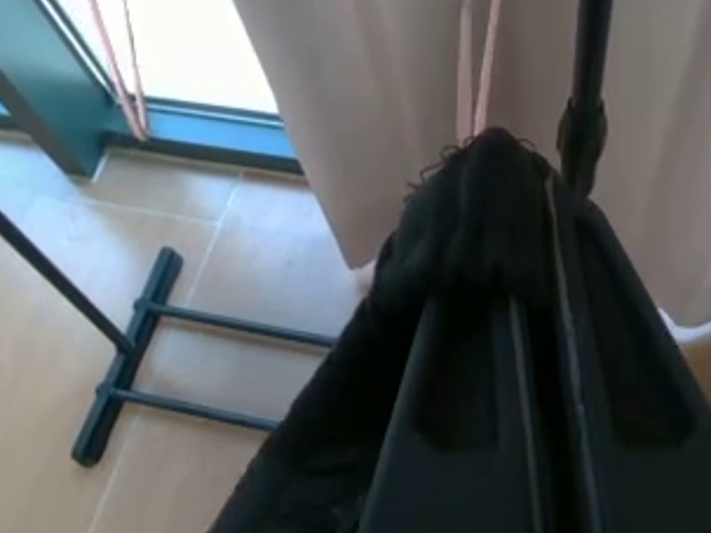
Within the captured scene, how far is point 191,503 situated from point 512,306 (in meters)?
1.24

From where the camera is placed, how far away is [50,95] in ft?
4.77

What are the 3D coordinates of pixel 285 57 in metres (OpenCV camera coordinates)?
(-0.083, -0.245, 0.897)

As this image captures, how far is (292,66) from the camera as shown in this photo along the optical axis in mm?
914

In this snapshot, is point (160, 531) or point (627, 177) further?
point (160, 531)

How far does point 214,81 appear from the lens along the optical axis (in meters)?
1.46

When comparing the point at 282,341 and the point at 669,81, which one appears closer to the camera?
the point at 669,81

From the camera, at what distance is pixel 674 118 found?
874 millimetres

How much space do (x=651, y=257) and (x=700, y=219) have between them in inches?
7.07

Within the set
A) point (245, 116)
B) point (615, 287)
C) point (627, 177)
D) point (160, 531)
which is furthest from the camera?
point (245, 116)

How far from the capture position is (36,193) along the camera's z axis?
160.3cm

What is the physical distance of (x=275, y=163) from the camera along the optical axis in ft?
4.92

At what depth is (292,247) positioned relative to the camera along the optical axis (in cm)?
143.8

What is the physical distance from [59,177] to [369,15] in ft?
3.27

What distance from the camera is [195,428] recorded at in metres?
1.31

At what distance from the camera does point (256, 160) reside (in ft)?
4.96

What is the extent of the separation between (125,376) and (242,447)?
0.802 feet

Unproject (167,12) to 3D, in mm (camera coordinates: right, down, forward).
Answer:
(-318, -433, 1325)

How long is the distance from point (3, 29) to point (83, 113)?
0.23m

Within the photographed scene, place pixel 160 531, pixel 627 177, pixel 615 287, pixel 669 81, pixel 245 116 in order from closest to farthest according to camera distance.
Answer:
pixel 615 287 → pixel 669 81 → pixel 627 177 → pixel 160 531 → pixel 245 116

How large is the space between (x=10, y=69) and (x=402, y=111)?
0.77 meters

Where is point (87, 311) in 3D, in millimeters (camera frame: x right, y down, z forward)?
(-414, 67, 1246)
